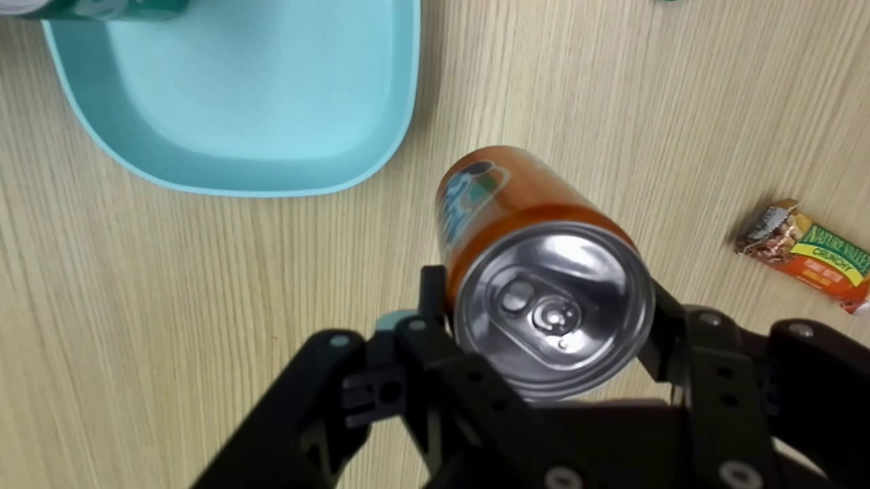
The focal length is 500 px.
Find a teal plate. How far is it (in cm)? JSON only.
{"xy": [242, 99], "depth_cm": 29.7}
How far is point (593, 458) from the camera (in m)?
0.09
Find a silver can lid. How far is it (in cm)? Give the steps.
Pixel: (554, 308)
Edge pixels: (488, 249), (627, 363)
Span in the image = sqrt((627 - 488)^2 + (363 - 249)^2) = 180 px
Actual span: about 5.1 cm
Depth = focal length * actual span / span in the image = 500 * 5.1 / 180 = 14.2 cm
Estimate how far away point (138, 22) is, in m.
0.28
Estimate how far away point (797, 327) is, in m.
0.12
